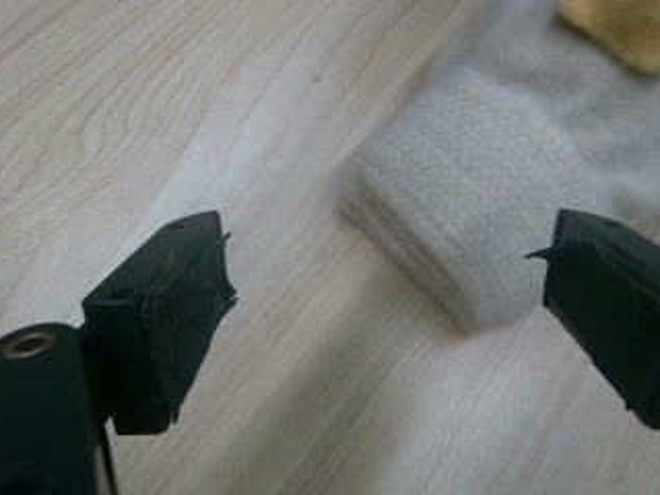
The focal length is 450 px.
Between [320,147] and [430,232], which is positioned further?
[320,147]

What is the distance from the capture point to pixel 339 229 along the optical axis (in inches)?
6.58

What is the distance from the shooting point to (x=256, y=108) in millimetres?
183

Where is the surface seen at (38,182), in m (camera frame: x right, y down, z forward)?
(-0.104, -0.023, 0.165)

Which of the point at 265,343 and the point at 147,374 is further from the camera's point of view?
the point at 265,343

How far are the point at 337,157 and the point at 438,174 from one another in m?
0.046

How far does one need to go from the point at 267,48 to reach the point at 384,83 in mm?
53

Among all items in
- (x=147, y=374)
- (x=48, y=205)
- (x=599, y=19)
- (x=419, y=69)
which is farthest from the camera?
(x=419, y=69)

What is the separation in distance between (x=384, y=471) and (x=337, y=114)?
0.440ft

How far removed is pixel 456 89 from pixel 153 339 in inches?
5.01

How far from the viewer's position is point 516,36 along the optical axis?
0.482ft

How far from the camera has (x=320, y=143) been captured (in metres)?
0.179

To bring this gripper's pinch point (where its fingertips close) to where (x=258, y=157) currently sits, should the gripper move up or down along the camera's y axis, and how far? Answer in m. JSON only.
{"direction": "up", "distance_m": 0.030}

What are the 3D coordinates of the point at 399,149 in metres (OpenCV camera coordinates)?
(0.024, -0.034, 0.153)

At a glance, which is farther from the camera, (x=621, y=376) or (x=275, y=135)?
(x=275, y=135)

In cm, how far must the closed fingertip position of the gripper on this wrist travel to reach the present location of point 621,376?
5.8

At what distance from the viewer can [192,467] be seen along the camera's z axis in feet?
0.449

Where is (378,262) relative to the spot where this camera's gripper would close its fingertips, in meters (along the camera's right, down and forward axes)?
(0.007, 0.010, 0.057)

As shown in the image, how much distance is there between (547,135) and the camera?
0.457 ft

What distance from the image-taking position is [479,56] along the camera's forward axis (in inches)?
6.06

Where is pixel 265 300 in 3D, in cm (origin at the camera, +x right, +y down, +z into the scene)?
(-2.2, 1.8, 15.6)

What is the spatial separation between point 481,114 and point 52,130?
0.156 meters

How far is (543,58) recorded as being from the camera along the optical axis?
141 mm

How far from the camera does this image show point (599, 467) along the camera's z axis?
0.145m

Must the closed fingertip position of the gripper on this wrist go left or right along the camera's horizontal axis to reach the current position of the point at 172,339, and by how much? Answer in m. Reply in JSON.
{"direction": "left", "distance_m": 0.038}

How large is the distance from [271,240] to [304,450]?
71 mm

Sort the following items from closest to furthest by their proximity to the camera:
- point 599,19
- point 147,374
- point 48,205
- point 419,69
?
point 147,374
point 599,19
point 48,205
point 419,69
